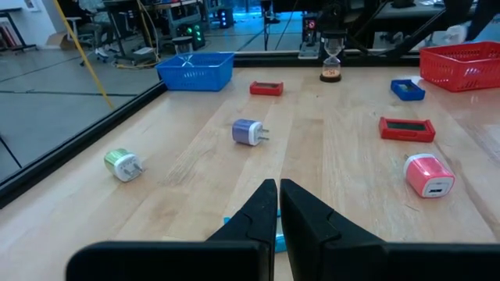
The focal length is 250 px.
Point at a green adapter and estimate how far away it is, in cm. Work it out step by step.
Pixel: (123, 165)
Edges: (111, 151), (136, 176)
Size in the image = sqrt((136 - 111)^2 + (176 - 151)^2) = 35 px
Actual size ≈ 4.3 cm
Distance = focal length * actual size / size in the image = 250 * 4.3 / 35 = 30.7 cm
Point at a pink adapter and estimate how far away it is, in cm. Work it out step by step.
Pixel: (429, 176)
Edges: (414, 189), (441, 162)
Size in the image = sqrt((441 - 414)^2 + (189 - 162)^2) = 38 px
Actual size ≈ 3.7 cm
Distance = focal length * actual size / size in the image = 250 * 3.7 / 38 = 24.3 cm
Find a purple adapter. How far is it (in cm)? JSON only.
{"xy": [249, 132], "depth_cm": 33.9}
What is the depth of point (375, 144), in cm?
33.4
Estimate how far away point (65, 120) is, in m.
2.453
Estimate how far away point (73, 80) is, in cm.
356.2
